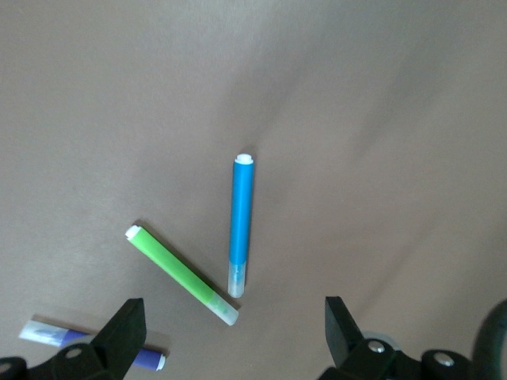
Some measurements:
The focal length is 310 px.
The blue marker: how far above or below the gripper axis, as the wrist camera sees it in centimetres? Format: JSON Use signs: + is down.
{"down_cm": -1.8}

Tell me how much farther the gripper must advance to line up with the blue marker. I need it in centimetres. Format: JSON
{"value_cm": 10.4}

